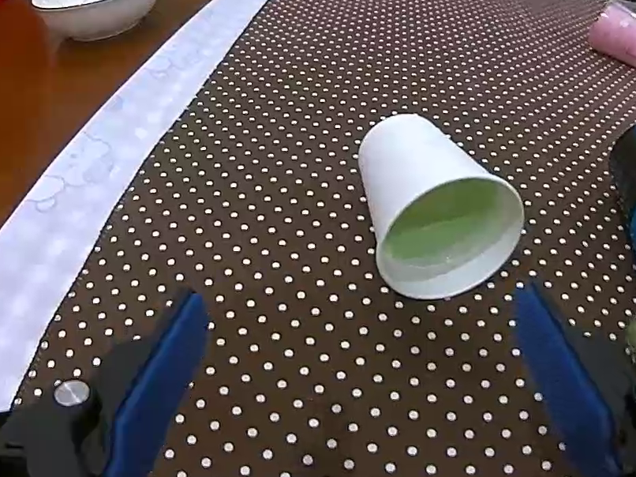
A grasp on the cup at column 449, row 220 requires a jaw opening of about 9 centimetres.
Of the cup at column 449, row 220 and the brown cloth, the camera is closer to the brown cloth.
